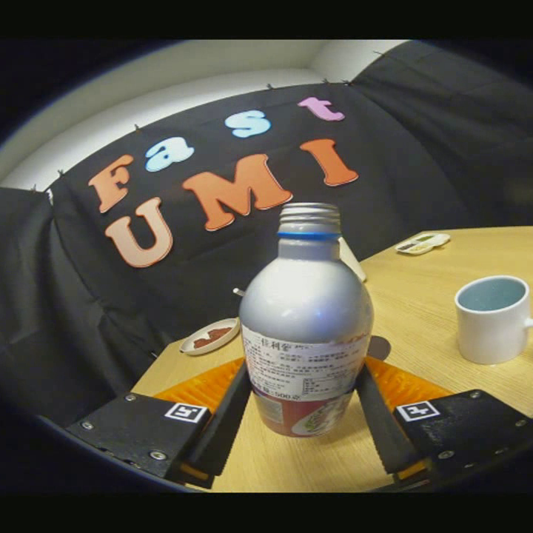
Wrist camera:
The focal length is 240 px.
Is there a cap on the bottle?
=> No, the bottle has no separate cap over its threaded neck.
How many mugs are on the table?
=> There is one mug on the table.
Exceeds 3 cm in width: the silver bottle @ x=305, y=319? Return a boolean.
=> True
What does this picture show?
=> A two-fingered gripper is around a silver bottle on a wooden table, with a mug nearby and colourful letters on a black curtain behind.
